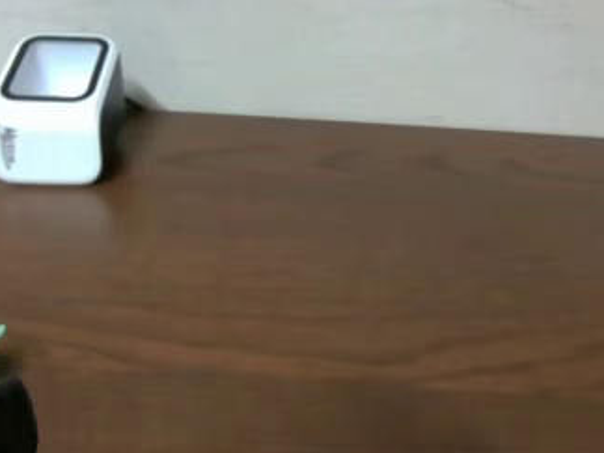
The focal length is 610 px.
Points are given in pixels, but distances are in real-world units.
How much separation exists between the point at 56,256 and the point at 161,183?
0.112 metres

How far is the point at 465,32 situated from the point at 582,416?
37.5cm

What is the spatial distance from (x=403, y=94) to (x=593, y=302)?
11.40 inches

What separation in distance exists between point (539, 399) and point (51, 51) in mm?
443

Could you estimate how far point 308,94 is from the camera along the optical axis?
0.593 m

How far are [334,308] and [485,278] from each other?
107 mm

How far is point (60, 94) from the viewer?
0.471m

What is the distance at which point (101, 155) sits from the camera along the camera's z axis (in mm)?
468

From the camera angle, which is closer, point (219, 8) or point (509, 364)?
point (509, 364)

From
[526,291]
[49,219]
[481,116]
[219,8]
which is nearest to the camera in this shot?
[526,291]

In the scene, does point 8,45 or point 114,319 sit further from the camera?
point 8,45

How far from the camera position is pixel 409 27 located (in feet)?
1.816

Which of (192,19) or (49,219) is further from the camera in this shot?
(192,19)

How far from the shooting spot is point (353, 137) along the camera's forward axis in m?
0.575

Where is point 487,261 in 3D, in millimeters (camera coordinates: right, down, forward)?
(128, 24, 413)

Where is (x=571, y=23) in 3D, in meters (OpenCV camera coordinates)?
(0.251, -0.189, 0.545)

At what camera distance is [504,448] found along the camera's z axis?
11.25 inches

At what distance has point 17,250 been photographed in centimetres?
40.9

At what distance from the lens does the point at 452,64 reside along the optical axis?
0.570 meters

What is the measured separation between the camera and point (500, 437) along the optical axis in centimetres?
29.1

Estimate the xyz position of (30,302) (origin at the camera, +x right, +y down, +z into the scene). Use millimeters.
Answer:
(-159, 45, 365)

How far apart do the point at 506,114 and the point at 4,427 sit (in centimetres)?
58.0

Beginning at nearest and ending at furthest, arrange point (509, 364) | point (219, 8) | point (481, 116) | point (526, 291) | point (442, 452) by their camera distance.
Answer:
point (442, 452), point (509, 364), point (526, 291), point (219, 8), point (481, 116)
